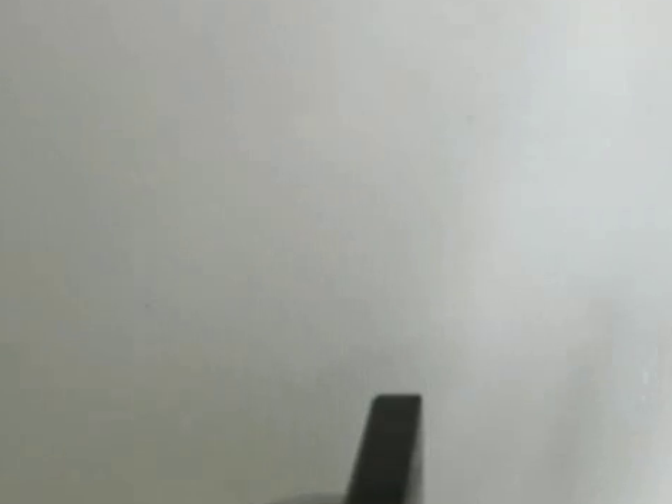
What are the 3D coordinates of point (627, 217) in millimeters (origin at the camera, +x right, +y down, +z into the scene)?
(91, -11, 319)

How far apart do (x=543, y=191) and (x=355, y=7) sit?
0.078 m

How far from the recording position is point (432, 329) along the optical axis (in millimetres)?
313

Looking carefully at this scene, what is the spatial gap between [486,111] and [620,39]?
1.92 inches

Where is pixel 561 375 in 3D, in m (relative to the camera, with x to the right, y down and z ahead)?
(0.070, 0.038, 0.316)

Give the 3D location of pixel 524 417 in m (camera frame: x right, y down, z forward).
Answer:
(0.058, 0.051, 0.314)

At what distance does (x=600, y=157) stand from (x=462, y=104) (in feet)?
0.151

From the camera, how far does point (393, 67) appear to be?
31.6cm

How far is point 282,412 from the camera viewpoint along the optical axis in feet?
0.993

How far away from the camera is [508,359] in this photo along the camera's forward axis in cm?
31.5

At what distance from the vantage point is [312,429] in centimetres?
30.5

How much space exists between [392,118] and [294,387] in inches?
3.33

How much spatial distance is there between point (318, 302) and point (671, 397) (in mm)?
115

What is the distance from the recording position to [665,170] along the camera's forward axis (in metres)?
0.319

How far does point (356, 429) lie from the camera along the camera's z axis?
309 mm

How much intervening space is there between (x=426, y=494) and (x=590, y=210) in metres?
0.101

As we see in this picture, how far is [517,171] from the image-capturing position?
318 mm

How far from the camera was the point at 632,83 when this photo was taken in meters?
0.320
